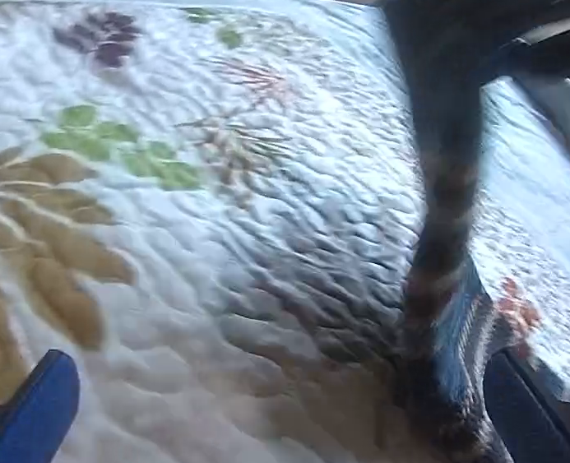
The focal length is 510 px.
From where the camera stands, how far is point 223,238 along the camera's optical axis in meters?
0.254

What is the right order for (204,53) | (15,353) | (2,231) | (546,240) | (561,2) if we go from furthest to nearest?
(546,240) → (204,53) → (2,231) → (15,353) → (561,2)

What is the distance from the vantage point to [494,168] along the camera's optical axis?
67.5 centimetres

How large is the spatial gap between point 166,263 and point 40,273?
0.059 meters

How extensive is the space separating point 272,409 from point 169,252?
8.4 cm

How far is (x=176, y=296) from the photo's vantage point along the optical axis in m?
0.210

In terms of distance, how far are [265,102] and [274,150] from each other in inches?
2.57

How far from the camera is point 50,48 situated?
287 millimetres

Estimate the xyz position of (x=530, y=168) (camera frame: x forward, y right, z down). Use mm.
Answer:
(789, 423, -105)

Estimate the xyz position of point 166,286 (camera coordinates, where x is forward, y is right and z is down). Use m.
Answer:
(0.210, -0.050, 0.024)

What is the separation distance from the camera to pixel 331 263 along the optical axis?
290 millimetres

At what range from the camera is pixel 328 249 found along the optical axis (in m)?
0.297

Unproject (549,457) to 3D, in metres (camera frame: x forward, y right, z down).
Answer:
(0.082, 0.052, 0.045)

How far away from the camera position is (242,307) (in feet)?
0.739

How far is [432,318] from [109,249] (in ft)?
0.481

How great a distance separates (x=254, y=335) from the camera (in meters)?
0.218

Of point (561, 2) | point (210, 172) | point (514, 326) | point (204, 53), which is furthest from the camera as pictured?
point (204, 53)

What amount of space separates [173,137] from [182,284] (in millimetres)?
112

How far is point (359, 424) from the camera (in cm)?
21.2

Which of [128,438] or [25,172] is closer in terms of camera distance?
[128,438]

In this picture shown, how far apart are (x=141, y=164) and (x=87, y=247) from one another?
0.242 feet

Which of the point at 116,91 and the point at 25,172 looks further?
the point at 116,91

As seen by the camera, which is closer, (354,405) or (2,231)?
(2,231)
